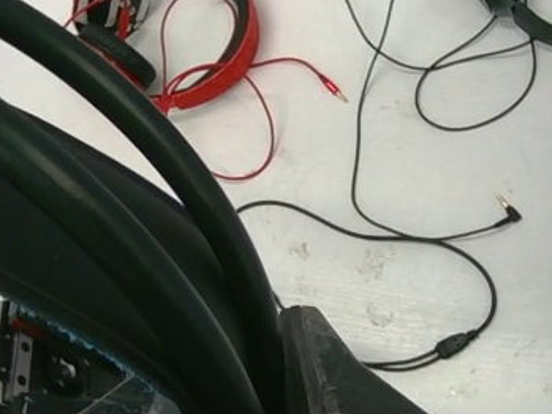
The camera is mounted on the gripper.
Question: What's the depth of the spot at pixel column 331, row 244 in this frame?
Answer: 620 millimeters.

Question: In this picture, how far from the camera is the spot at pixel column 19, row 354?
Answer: 351 millimeters.

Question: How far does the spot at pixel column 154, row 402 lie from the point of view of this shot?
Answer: 86 millimeters.

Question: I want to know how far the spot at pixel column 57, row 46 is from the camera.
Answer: 99 millimeters.

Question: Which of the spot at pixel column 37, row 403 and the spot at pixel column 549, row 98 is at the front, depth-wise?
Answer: The spot at pixel column 37, row 403.

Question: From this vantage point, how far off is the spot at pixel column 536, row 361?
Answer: 535 millimeters.

